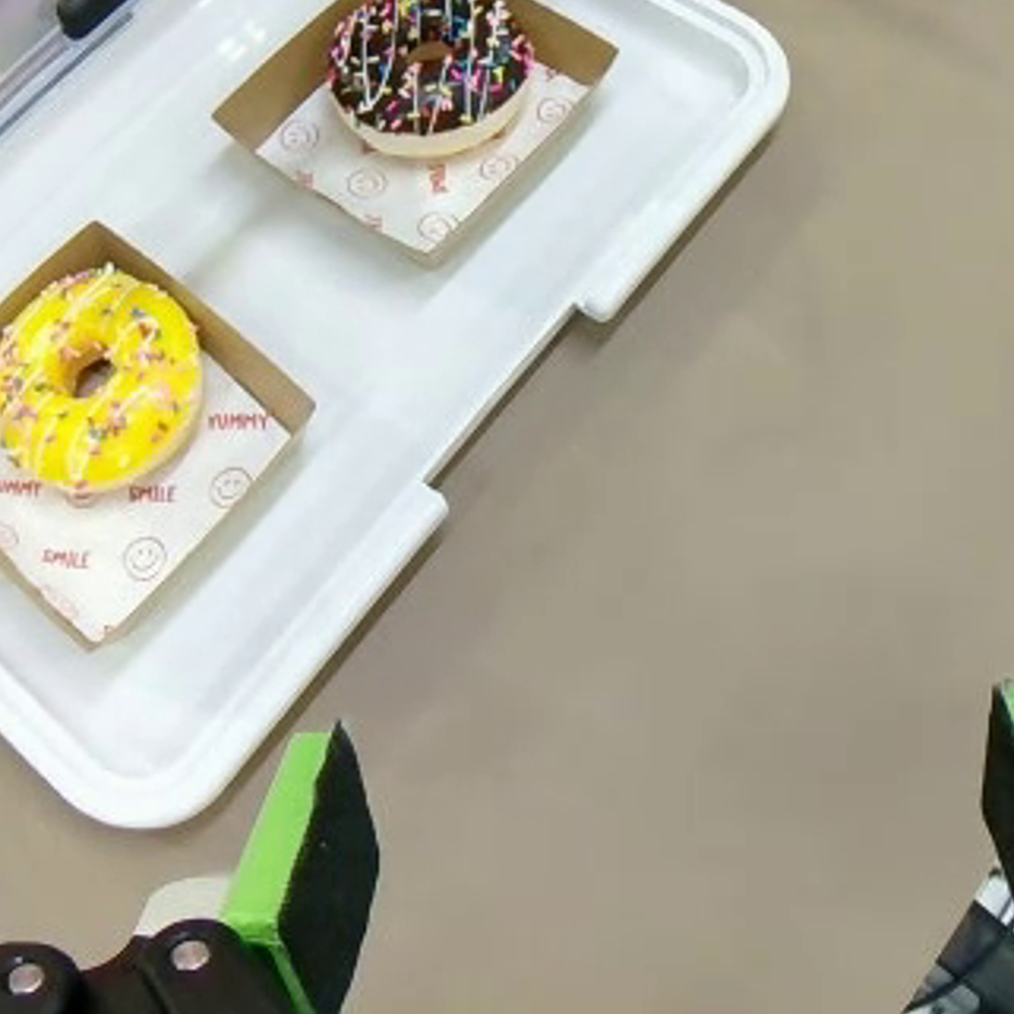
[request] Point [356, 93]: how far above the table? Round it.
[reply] about 0.04 m
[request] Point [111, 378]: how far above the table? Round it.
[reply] about 0.04 m
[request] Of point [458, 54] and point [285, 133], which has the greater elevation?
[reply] point [458, 54]
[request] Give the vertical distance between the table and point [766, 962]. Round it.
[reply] about 0.00 m
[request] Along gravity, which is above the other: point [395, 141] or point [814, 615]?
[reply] point [395, 141]
